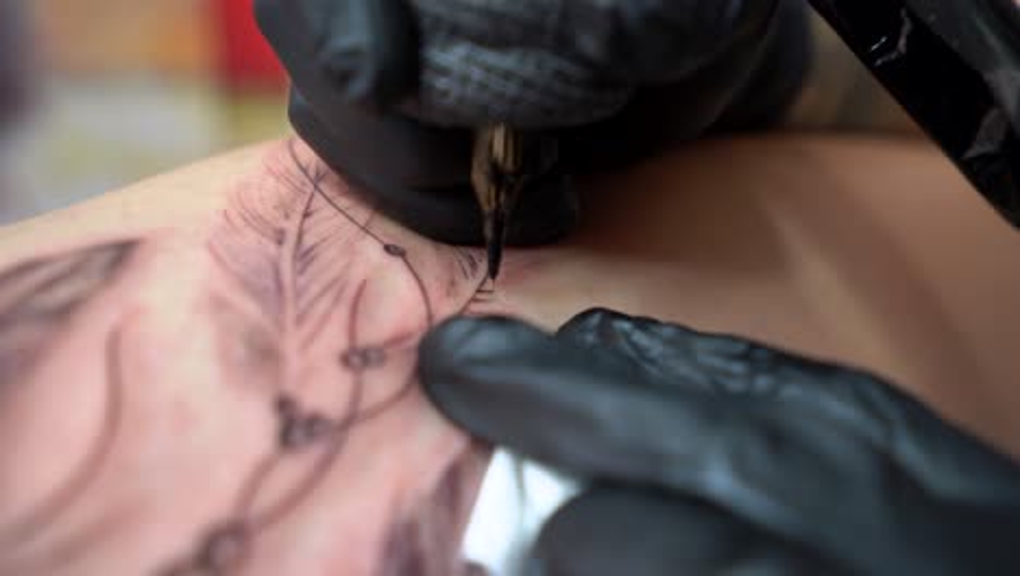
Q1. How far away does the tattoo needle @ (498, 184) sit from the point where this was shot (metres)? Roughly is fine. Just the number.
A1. 0.21

